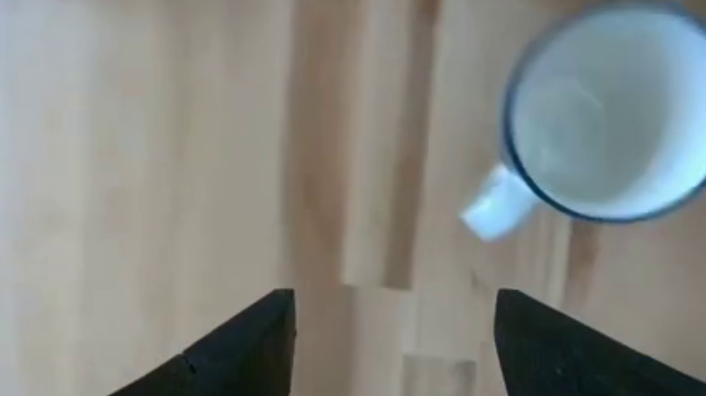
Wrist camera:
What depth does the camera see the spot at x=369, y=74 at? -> 31.6 centimetres
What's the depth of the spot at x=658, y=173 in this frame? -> 21.1 centimetres
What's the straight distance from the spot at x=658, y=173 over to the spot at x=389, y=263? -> 15.8 centimetres
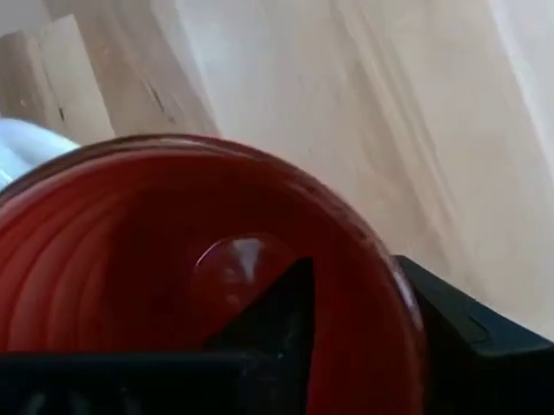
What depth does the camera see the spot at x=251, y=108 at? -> 16.9 centimetres
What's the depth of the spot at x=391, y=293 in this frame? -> 7.6 centimetres
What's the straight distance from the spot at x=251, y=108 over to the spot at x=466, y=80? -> 9.9 centimetres
